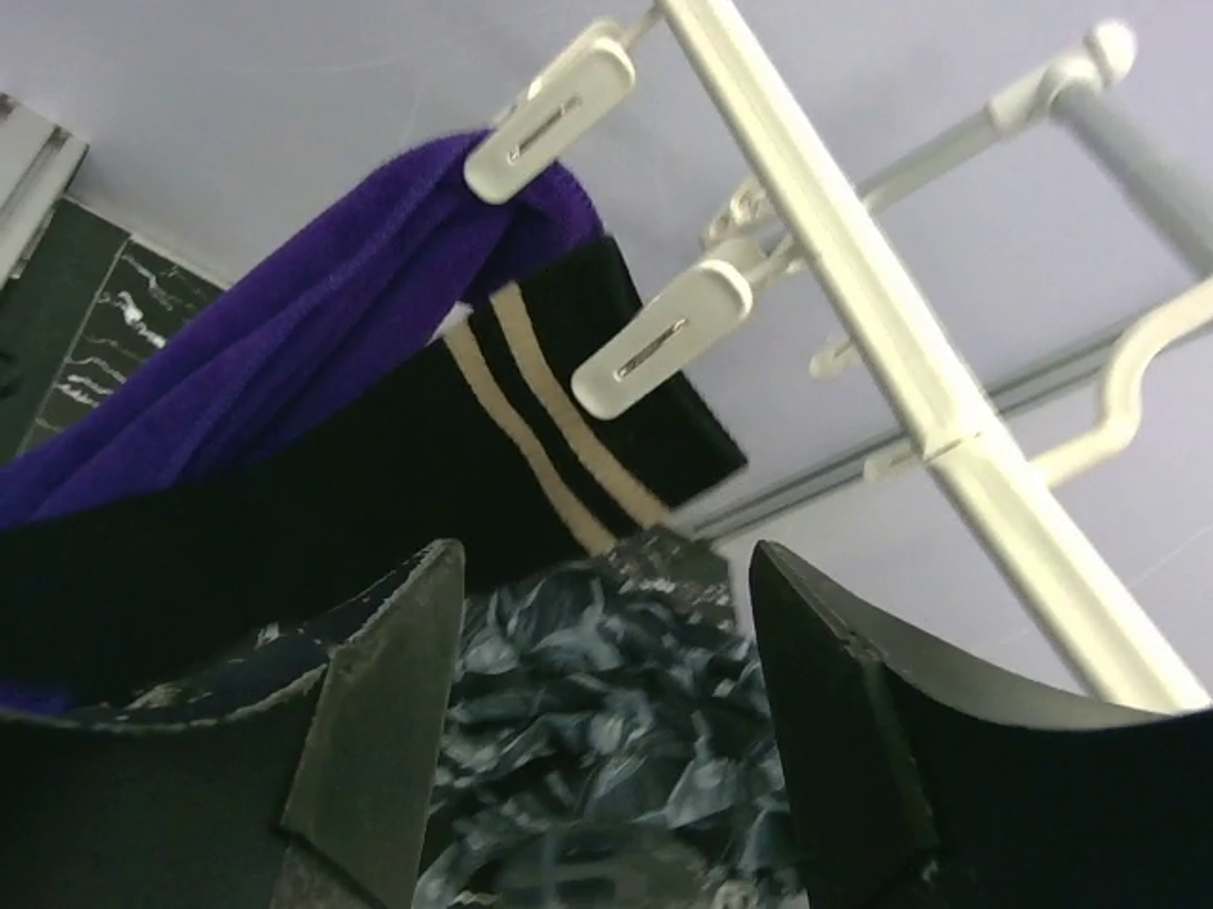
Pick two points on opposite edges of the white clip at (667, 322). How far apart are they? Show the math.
Actual size ≈ 1.7 cm
Endpoints: (651, 301), (694, 356)
Apparent size = √((694 - 651)² + (356 - 301)²) = 70 px
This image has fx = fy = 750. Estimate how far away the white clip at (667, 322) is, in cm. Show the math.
Depth = focal length · actual size / apparent size = 750 · 1.7 / 70 = 18.2 cm
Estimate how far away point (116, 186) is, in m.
0.509
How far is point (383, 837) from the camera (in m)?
0.098
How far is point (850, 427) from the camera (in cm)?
79.5
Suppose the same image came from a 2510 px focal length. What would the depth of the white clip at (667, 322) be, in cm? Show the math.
Depth = focal length · actual size / apparent size = 2510 · 1.7 / 70 = 61.0 cm
